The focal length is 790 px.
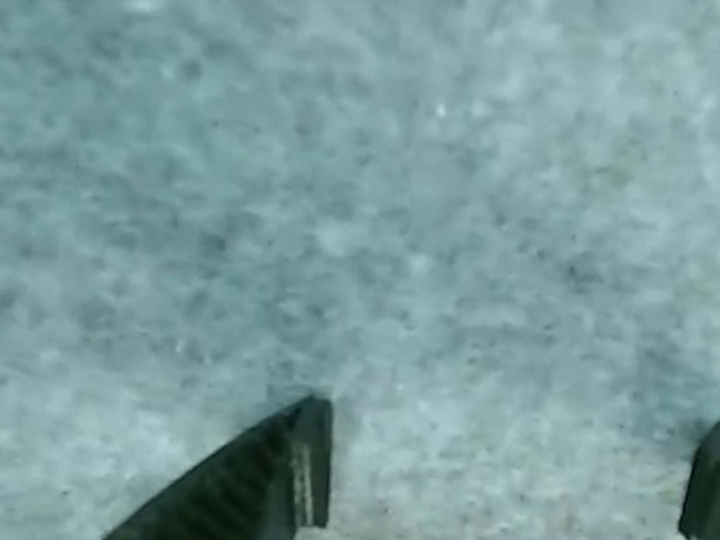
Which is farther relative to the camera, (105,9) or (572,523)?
(572,523)

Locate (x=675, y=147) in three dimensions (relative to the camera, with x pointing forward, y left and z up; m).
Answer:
(0.099, -0.039, 0.015)

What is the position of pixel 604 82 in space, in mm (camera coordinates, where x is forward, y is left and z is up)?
(96, -30, 23)

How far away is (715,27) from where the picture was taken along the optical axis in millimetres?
93

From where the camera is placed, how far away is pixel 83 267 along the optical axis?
0.11 meters

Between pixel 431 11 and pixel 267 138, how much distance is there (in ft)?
0.08

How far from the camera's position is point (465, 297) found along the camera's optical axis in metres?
0.11

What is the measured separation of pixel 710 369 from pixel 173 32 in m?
0.08

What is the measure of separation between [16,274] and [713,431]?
0.10 m

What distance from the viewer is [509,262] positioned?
106 mm

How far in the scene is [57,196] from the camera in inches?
4.11

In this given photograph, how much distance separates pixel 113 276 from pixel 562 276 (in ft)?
0.20

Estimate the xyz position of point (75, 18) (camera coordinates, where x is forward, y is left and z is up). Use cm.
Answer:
(9.6, 3.4, 3.0)

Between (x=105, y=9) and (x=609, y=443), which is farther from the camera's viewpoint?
(x=609, y=443)

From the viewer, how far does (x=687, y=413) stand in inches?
4.47

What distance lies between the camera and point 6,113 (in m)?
0.10

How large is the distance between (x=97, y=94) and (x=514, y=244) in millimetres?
56

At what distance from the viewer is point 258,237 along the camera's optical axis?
0.11m

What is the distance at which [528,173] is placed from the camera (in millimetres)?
101

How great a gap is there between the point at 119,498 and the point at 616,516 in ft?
0.25
